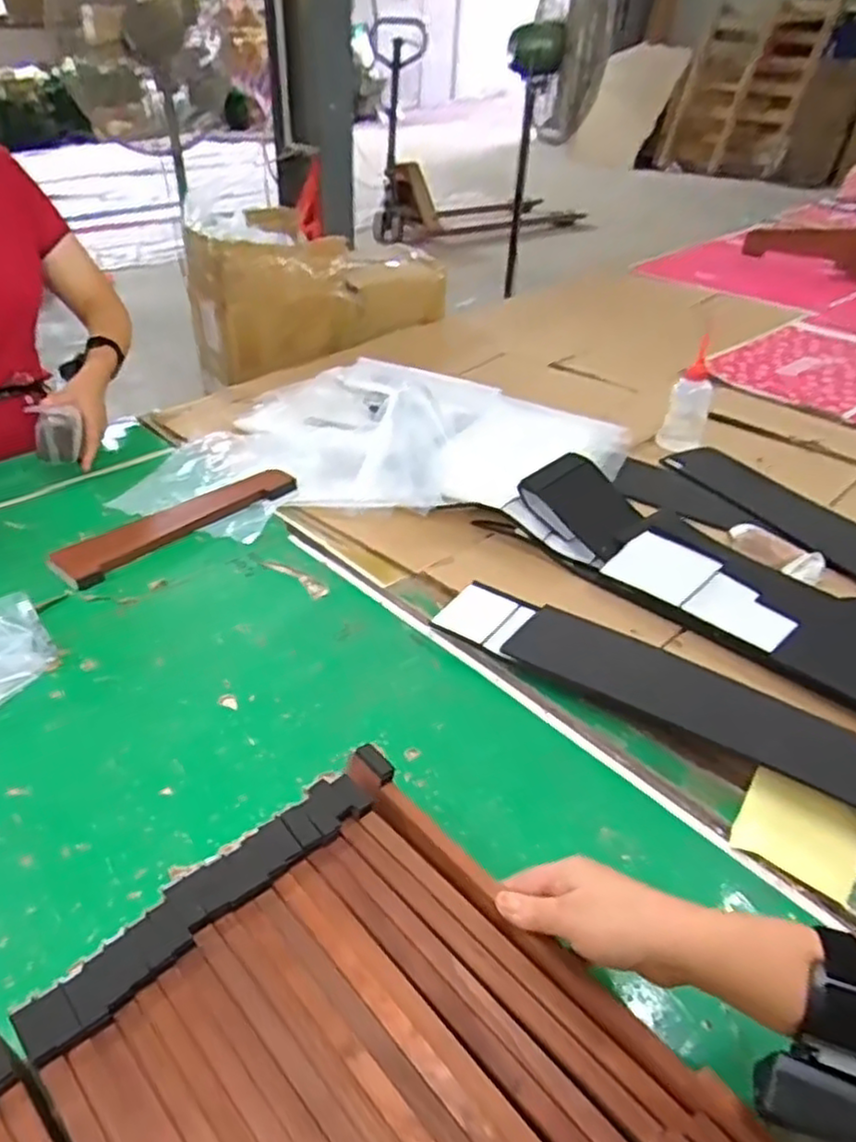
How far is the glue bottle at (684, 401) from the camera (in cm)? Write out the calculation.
Opposite edges: (708, 335), (670, 453)
Actual size: about 17.6 cm
Size in the image = sqrt((708 - 670)^2 + (453 - 335)^2) = 124 px
Focal length: about 710 px
Depth = focal length * actual size / size in the image = 710 * 17.6 / 124 = 100.8 cm
